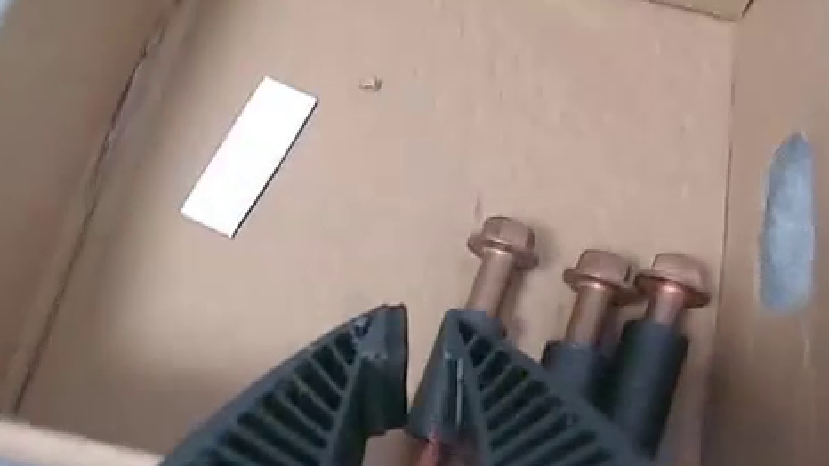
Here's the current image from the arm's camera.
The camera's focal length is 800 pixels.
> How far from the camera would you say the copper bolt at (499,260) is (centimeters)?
22.4
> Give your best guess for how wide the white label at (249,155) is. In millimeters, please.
19
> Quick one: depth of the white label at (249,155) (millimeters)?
240
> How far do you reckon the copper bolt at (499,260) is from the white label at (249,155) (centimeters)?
8.1
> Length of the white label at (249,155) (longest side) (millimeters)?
51
